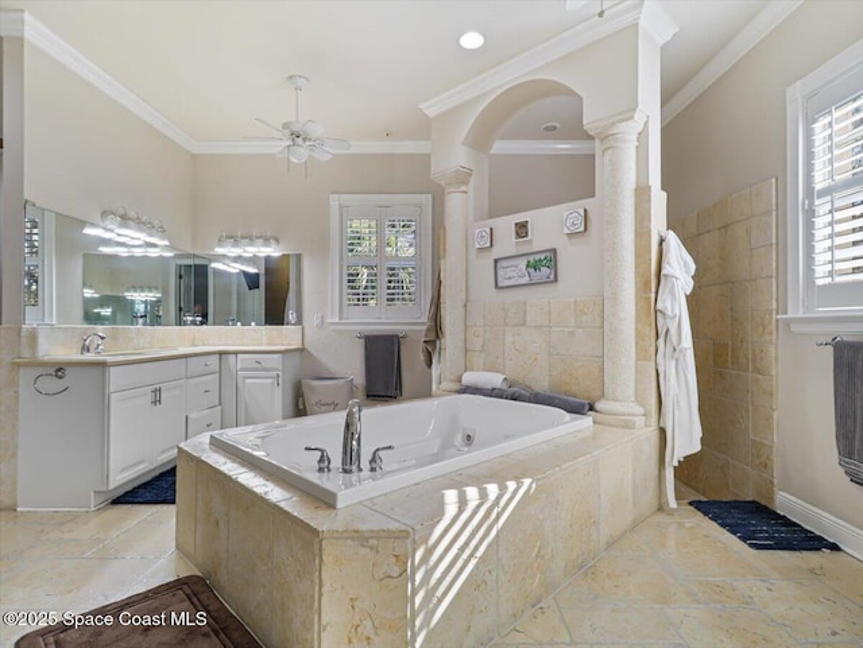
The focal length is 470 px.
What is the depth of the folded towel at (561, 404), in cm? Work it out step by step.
Edge pixels: (531, 394), (591, 410)
Actual size ≈ 35.2 cm
Size in pixels = √((591 - 531)² + (410 - 394)²) = 62 px
Distance = focal length × actual size / size in pixels = 470 × 35.2 / 62 = 266.8 cm
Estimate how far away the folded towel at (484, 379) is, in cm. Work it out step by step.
Edge pixels: (461, 378), (508, 380)
Actual size ≈ 31.8 cm
Size in pixels = √((508 - 461)² + (380 - 378)²) = 47 px
Distance = focal length × actual size / size in pixels = 470 × 31.8 / 47 = 318.0 cm
